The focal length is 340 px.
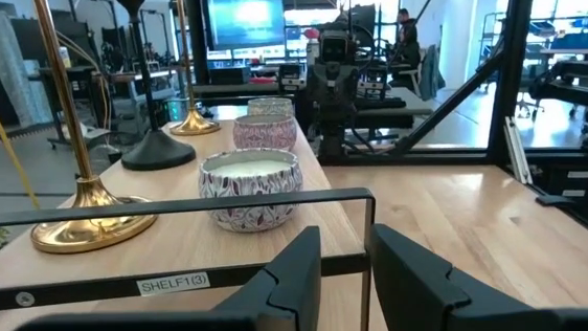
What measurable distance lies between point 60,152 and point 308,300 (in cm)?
486.4

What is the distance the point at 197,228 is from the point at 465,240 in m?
0.380

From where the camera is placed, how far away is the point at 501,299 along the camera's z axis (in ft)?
0.191

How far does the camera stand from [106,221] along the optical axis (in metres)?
0.193

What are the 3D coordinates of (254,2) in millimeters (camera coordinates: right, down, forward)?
(-133, -558, 1185)

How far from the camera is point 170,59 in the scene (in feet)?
17.927

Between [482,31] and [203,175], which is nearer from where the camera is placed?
[203,175]

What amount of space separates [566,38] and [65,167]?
20.127 feet

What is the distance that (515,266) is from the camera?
1.252ft

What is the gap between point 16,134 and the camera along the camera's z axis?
490.1cm

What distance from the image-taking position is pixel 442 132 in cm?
82.5

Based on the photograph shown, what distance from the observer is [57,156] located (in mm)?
3951

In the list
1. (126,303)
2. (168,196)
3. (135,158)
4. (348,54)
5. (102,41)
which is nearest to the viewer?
(126,303)

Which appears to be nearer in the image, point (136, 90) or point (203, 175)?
point (203, 175)

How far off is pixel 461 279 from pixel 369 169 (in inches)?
26.53

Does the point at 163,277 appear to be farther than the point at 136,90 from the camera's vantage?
No

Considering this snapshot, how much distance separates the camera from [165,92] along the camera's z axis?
5193 millimetres

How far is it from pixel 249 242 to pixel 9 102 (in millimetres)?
5903

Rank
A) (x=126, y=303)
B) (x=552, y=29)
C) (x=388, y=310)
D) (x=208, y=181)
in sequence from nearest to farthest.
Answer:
(x=388, y=310) < (x=126, y=303) < (x=208, y=181) < (x=552, y=29)

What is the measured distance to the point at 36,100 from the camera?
183.18 inches

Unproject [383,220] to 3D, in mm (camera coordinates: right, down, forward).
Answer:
(136, 83, 505)

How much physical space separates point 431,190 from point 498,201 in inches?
4.32

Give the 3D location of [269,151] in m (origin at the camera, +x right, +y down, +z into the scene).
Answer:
(-0.016, -0.009, 0.224)
